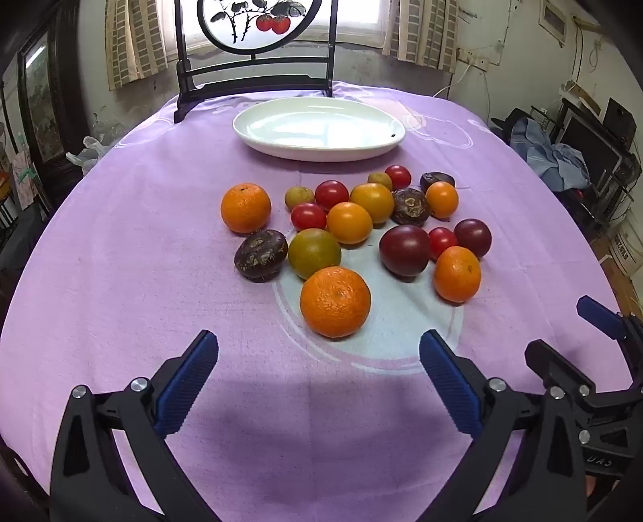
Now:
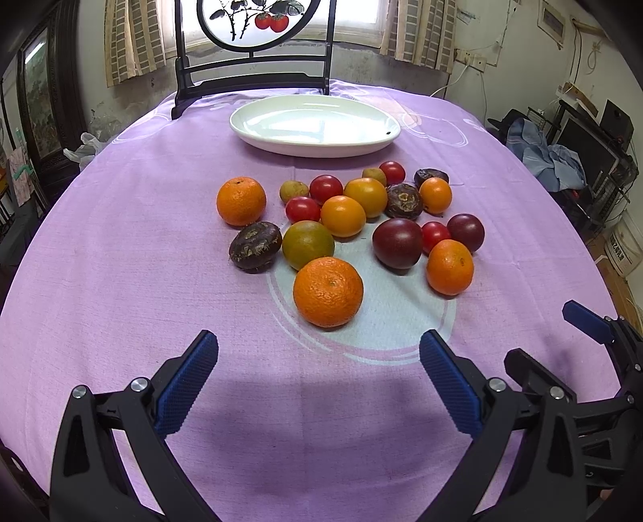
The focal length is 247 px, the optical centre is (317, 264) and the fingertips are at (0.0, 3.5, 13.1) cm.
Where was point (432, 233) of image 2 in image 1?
[439, 239]
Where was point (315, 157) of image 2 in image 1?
[320, 161]
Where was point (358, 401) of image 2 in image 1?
[366, 411]
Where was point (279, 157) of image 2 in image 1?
[284, 161]
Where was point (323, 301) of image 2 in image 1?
[330, 312]
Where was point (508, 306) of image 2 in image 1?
[516, 313]
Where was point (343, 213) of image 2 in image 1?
[349, 219]
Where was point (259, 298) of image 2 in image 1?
[266, 308]
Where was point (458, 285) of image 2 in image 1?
[466, 292]
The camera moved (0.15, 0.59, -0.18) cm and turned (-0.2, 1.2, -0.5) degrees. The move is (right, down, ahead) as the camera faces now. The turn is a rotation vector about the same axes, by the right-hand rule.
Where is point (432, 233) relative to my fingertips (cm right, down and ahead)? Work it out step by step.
Match in image 1: (439, 239)
Lens distortion: small
Corrected for the turn = (439, 239) rotated by (0.2, -1.2, 0.5) degrees = (433, 239)
Shift in y = 239 − 233 = 6 px, too small to triangulate
Depth ≈ 19.5 cm
Right of the camera ≈ 9.8 cm
Down from the camera ≈ -2.7 cm
From the fingertips = (right, down, depth) − fingertips = (9.8, -2.7, 19.5) − (0.0, 3.5, 13.1) = (9.8, -6.2, 6.4) cm
Between the fingers? no
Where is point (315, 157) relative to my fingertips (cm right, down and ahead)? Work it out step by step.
Match in image 1: (320, 161)
Lens distortion: small
Corrected for the turn = (320, 161) rotated by (0.2, -1.2, 0.5) degrees = (316, 160)
Shift in y = 160 − 157 = 3 px, too small to triangulate
Depth ≈ 26.9 cm
Right of the camera ≈ -0.3 cm
Down from the camera ≈ -12.4 cm
From the fingertips = (right, down, depth) − fingertips = (-0.3, -12.4, 26.9) − (0.0, 3.5, 13.1) = (-0.3, -15.9, 13.8) cm
Between the fingers? no
